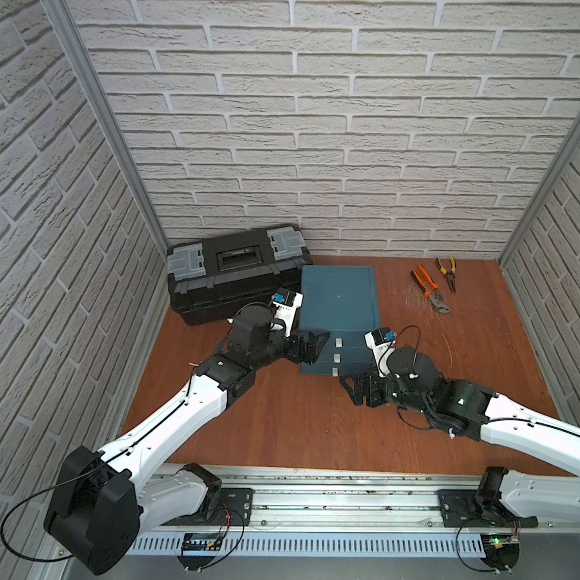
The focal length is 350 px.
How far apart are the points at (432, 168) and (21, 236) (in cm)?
97.8
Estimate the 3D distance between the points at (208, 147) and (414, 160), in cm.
57.3
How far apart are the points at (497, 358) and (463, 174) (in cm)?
54.0
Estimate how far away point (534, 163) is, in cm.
99.2
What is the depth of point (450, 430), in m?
0.544
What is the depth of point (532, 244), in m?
1.117
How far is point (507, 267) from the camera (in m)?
1.259
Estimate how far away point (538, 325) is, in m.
1.074
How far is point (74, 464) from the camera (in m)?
0.412
